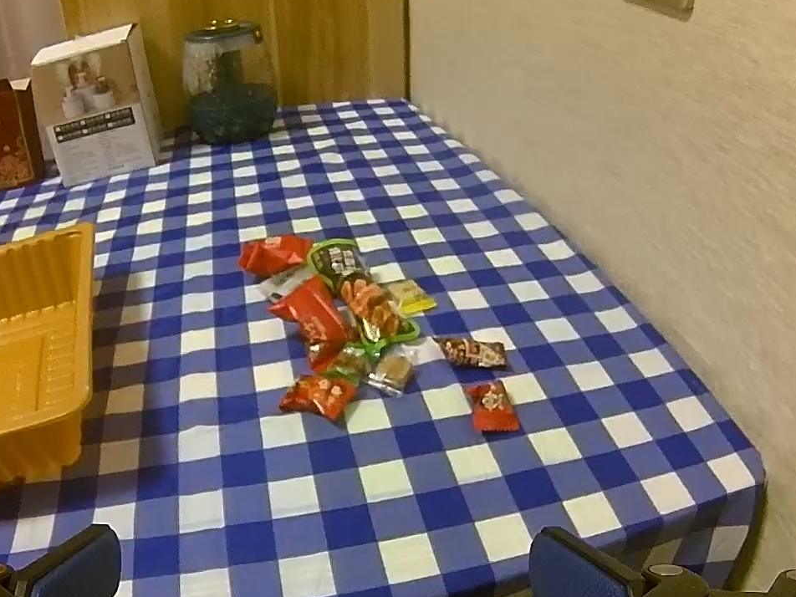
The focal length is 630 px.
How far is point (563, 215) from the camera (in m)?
0.572
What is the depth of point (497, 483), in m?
0.357
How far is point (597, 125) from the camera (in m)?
0.475
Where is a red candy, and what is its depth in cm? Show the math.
Pixel: (495, 407)
Opposite edges: (487, 381), (498, 434)
Apparent size = sqrt((498 - 487)^2 + (434 - 381)^2) = 54 px
Physical size: about 3.5 cm
Depth = focal length * physical size / apparent size = 630 * 3.5 / 54 = 40.8 cm
